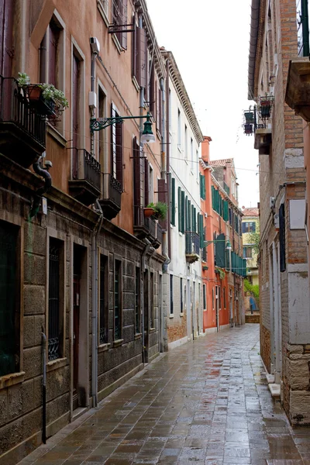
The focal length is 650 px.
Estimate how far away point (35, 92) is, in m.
7.133
